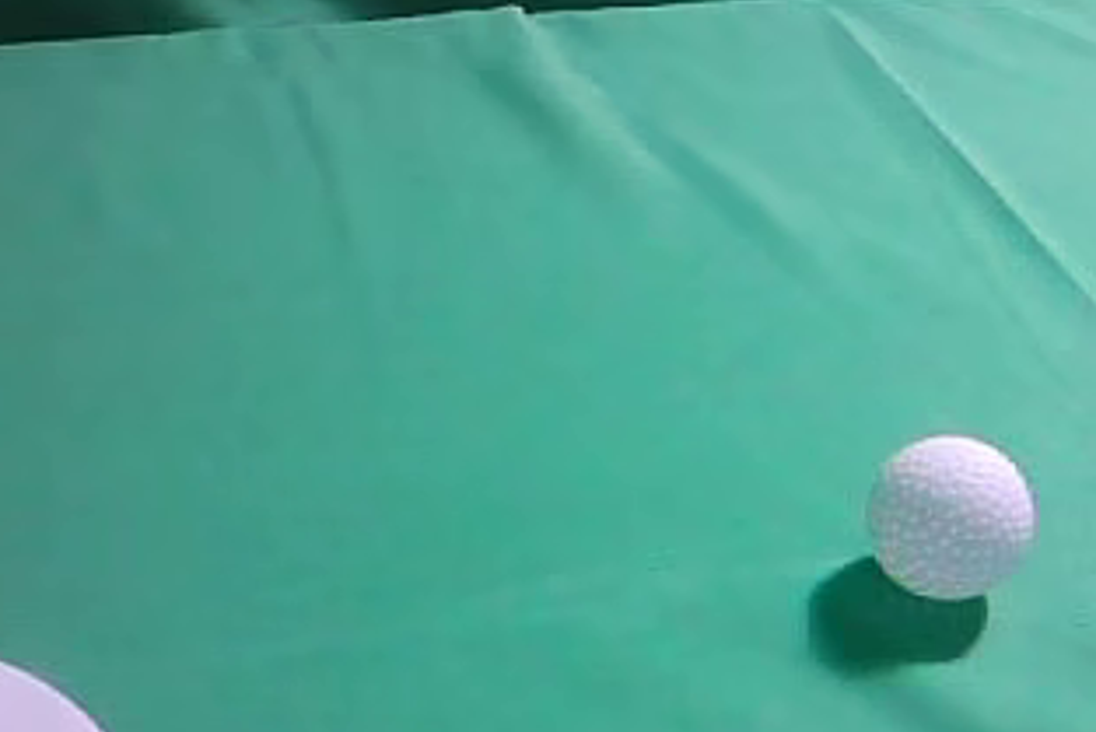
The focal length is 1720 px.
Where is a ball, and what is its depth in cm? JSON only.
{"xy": [954, 509], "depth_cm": 39.6}
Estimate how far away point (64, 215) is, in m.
0.554
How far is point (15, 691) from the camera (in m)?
0.376
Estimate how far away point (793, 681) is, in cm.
40.0
